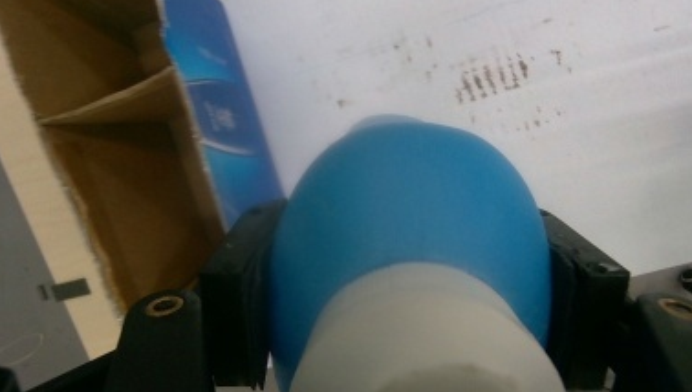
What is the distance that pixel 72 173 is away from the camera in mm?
267

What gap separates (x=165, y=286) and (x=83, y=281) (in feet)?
0.708

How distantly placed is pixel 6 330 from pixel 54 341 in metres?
0.156

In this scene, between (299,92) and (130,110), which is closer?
(130,110)

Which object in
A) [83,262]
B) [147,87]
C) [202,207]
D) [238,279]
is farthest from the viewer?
[83,262]

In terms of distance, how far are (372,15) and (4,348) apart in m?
1.581

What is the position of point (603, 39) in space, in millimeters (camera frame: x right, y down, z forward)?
(246, -150, 375)

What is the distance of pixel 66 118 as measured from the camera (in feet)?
0.845

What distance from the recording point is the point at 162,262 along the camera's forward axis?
33.6cm

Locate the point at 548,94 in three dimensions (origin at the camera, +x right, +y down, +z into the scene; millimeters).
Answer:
(199, -100, 386)

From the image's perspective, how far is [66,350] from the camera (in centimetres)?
126.4

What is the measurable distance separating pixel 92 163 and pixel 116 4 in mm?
160

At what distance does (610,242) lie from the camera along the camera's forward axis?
1.335ft

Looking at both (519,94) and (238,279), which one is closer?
(238,279)

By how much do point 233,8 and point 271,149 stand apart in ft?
0.463

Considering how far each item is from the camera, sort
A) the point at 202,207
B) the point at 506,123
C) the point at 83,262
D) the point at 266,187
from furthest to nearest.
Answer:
1. the point at 83,262
2. the point at 202,207
3. the point at 506,123
4. the point at 266,187

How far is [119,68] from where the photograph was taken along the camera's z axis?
362 mm

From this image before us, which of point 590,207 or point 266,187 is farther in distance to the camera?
point 590,207

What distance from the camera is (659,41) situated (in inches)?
14.64

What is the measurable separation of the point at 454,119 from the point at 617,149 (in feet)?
0.546

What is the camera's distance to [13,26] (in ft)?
0.846

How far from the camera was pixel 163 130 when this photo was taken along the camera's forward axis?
399 millimetres

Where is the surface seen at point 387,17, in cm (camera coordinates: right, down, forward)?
(4.0, -17.2, 38.4)
